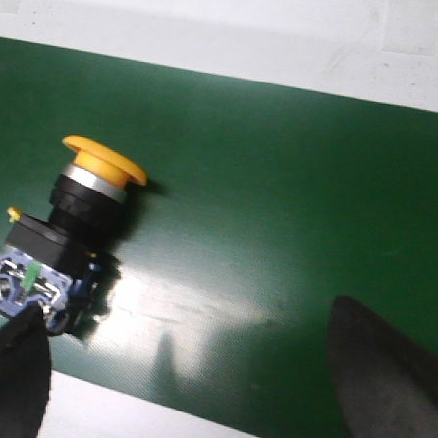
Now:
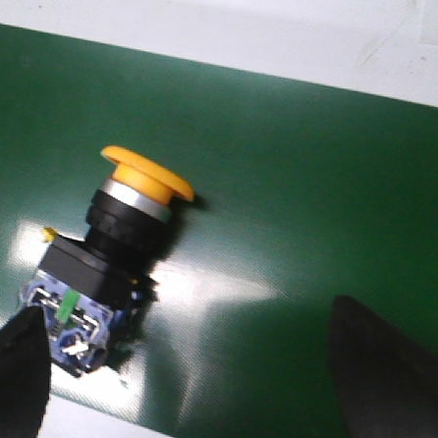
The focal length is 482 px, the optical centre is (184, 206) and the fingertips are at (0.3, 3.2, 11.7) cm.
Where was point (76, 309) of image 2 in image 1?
[38, 278]
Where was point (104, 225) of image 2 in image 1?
[64, 204]
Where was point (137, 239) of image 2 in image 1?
[95, 216]
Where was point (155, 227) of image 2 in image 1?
[112, 206]
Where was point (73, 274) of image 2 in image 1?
[36, 247]
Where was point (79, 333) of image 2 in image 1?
[41, 298]
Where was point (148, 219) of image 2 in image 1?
[105, 199]
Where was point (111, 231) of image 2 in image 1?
[70, 209]
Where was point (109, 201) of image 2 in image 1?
[69, 184]
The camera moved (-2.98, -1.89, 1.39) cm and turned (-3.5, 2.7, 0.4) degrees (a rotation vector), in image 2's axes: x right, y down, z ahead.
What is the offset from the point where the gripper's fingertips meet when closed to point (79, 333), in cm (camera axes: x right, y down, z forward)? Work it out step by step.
Match in image 1: (41, 298)
Lens distortion: small
With the camera's turn undone = (41, 298) rotated by (3.5, -2.7, -0.4) degrees = (18, 270)
Shift in y = 270 - 333 = -63 px
Pixels from centre = 270 - 206 = 64 px
Depth = (focal length × move down - pixels from centre × move ahead) / shift = (482 × (-1.89) - 64 × 1.39) / (-63) = (-910.98 - 88.96) / (-63) = -999.94 / (-63) = 15.9 cm
Right of the camera = (x - centre x) × depth / focal length = (79 - 184) × 15.9 / 482 = -3.5 cm
Down from the camera = (y - centre y) × depth / focal length = (333 - 206) × 15.9 / 482 = 4.2 cm
Offset = (right, down, depth) - fingertips = (-3.5, 4.2, 15.9) - (0.3, 3.2, 11.7) = (-3.8, 1.0, 4.2) cm
Between the fingers? no
